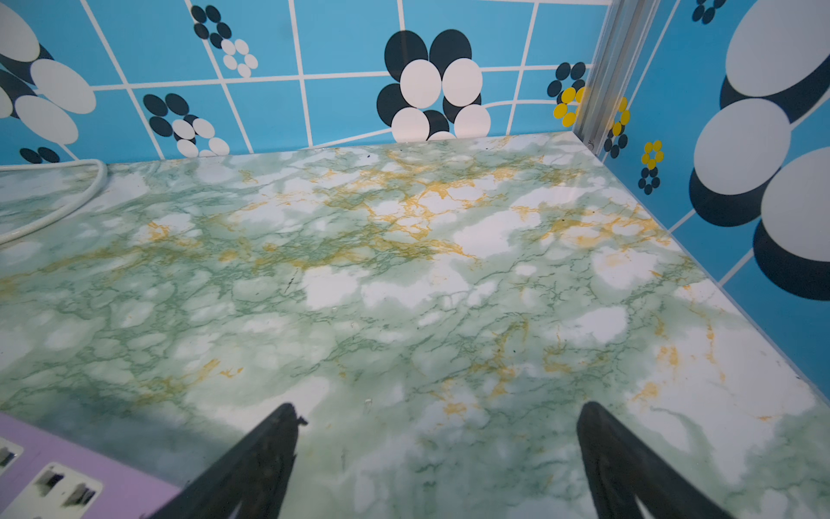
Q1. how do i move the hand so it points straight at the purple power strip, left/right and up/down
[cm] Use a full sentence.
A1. The alignment correction needed for the purple power strip in the gripper's frame is 12.1 cm to the left and 4.5 cm down.

